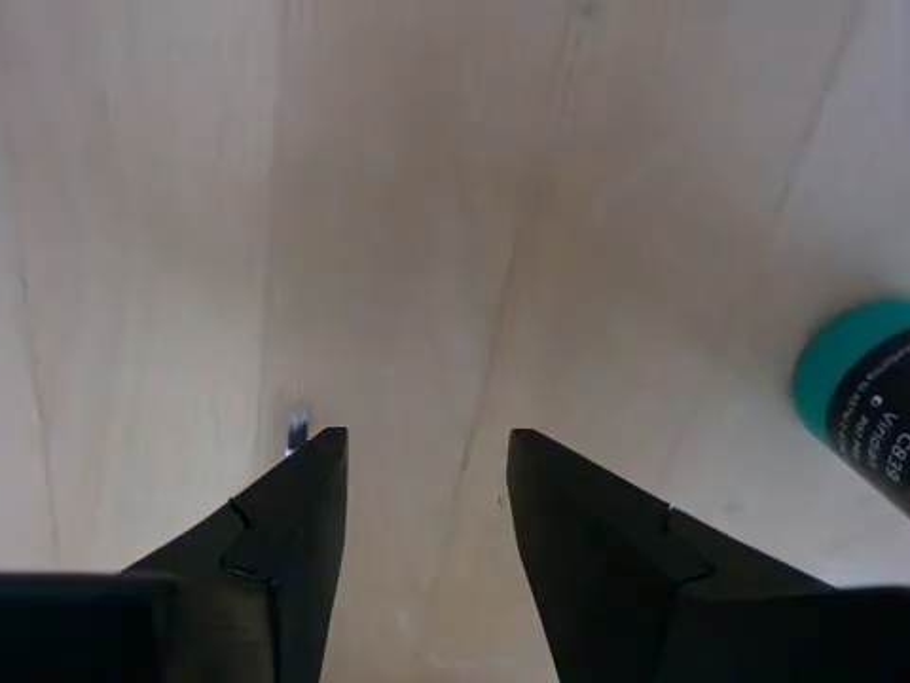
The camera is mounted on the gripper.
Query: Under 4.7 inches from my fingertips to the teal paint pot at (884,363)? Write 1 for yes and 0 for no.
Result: 1
